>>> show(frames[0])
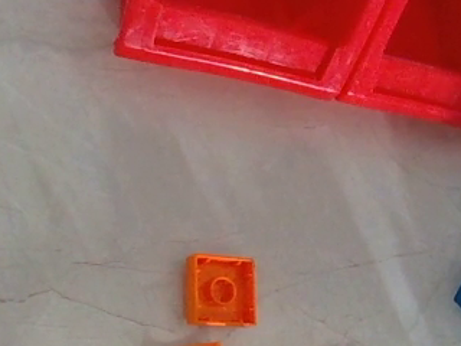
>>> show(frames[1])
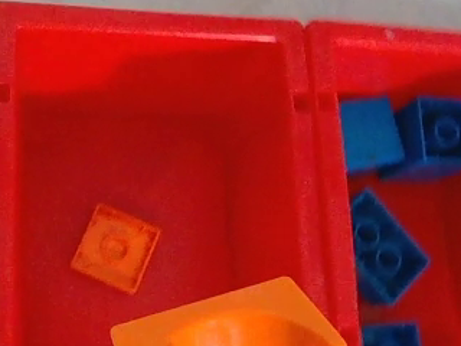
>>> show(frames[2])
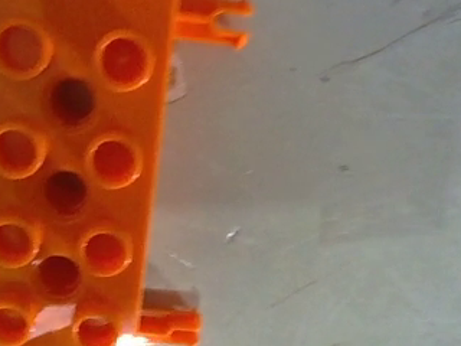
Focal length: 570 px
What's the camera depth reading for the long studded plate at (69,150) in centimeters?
9.3
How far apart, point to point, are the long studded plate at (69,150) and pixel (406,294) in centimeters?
8.5
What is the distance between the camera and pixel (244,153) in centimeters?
11.9
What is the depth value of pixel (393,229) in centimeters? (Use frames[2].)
12.9
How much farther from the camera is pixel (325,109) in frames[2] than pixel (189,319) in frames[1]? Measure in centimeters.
2.3
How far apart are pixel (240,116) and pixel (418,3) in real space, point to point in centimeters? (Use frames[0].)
17.4
